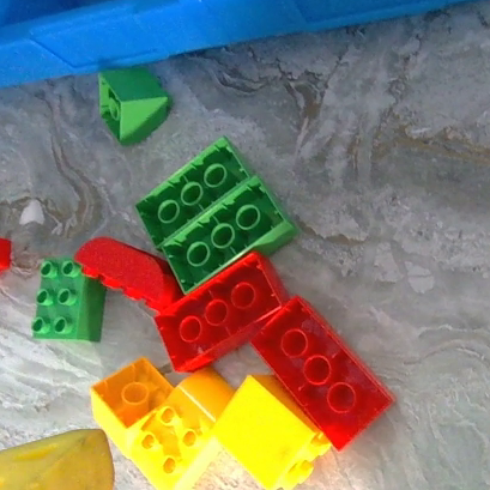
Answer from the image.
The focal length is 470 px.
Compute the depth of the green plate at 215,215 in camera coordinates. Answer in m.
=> about 0.242 metres
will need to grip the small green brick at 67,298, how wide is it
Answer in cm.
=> about 3.7 centimetres
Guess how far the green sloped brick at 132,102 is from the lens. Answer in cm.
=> about 26.7 centimetres
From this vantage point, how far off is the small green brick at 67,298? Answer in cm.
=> about 25.7 centimetres
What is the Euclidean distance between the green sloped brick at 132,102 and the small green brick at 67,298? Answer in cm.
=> about 11.7 centimetres
